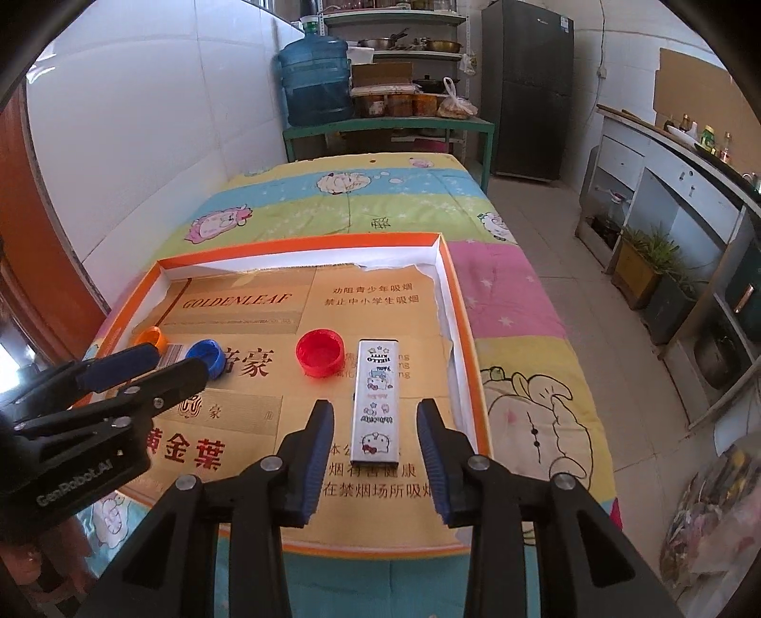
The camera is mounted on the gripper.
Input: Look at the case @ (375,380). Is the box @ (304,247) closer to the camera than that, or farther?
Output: farther
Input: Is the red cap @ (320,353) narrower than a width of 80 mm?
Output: yes
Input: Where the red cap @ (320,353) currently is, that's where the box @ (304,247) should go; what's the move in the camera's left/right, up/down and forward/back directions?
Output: right 28 mm, then down 89 mm, then back 59 mm
